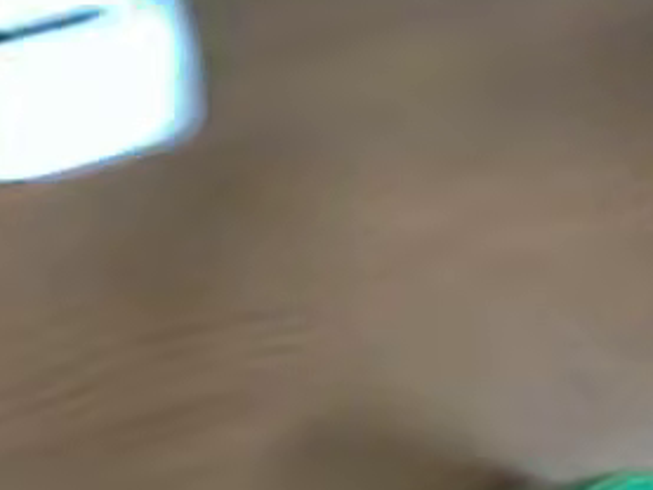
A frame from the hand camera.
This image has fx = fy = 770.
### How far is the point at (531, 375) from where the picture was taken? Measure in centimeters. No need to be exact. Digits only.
33

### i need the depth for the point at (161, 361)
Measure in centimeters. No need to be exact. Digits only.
30

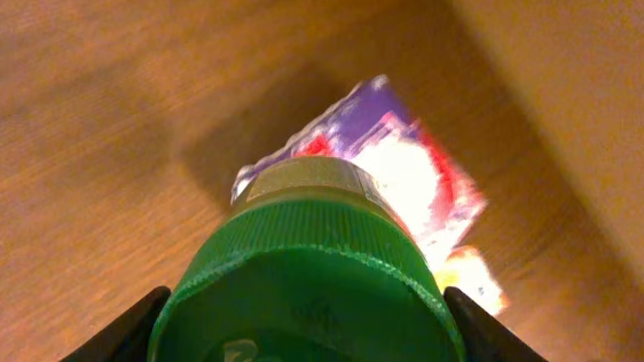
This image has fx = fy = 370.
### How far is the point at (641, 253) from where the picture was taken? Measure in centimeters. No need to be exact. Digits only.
38

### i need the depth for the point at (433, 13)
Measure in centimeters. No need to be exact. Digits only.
37

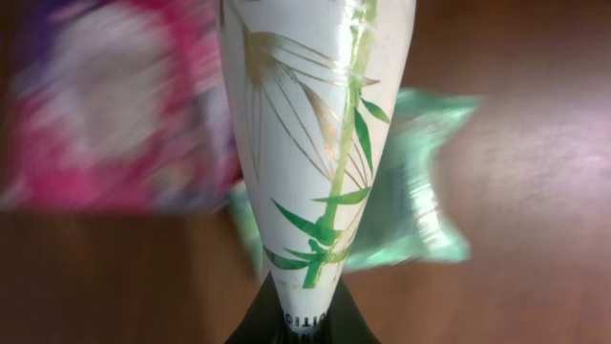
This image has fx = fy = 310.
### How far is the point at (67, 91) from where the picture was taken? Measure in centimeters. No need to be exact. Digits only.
17

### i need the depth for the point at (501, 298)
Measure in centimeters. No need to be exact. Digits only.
23

